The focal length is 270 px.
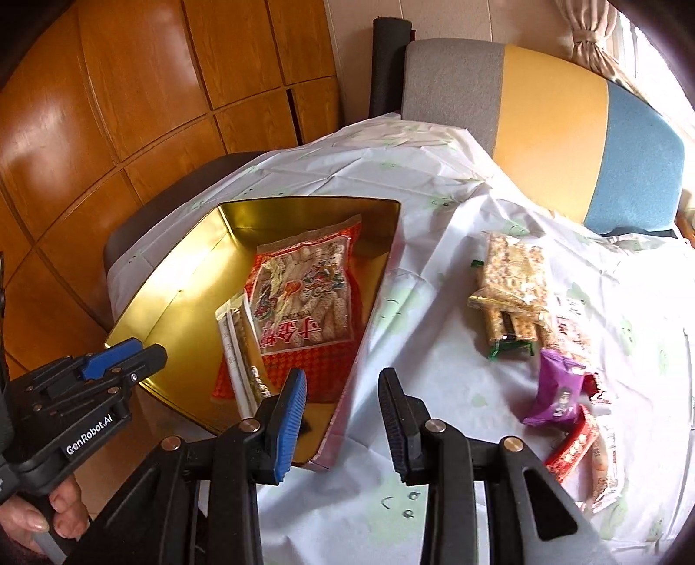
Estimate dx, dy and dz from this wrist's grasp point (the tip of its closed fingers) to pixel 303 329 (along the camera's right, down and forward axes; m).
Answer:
(-0.034, -0.014, 0.096)

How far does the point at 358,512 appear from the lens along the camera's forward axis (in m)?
0.144

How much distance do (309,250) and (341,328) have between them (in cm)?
12.2

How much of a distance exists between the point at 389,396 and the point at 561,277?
0.988 ft

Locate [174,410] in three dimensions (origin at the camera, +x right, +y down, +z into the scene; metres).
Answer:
(-0.124, 0.079, 0.159)

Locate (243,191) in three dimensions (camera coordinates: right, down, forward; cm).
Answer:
(-20.3, -23.2, 49.2)

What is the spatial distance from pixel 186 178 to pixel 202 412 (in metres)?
0.792

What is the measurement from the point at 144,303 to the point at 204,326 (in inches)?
3.70

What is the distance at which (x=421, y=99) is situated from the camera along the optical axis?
73.2 centimetres

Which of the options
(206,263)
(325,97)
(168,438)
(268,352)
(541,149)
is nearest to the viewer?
(168,438)

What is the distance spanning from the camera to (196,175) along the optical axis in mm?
683

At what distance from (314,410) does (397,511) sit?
0.102 m

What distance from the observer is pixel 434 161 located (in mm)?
457

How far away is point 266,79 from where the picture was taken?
2.598ft

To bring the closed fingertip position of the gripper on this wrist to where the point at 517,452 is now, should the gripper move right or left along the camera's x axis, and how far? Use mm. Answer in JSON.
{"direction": "right", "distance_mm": 51}

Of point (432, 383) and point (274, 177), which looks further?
point (274, 177)

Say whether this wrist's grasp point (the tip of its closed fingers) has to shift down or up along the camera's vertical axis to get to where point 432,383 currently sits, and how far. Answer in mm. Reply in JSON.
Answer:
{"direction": "down", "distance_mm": 28}

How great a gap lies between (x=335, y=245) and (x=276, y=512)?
257 millimetres

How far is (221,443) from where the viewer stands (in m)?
0.065

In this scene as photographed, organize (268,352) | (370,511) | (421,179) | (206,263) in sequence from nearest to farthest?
1. (370,511)
2. (268,352)
3. (206,263)
4. (421,179)

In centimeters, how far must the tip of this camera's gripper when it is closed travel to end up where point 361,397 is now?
8.5

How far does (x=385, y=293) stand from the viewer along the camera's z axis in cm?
24.6

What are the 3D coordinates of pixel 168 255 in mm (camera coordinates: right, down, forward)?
(-227, -63, 293)

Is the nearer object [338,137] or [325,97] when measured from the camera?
[338,137]

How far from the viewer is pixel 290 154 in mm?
589

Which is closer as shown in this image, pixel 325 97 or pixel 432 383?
pixel 432 383

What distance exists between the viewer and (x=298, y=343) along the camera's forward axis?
0.729 feet
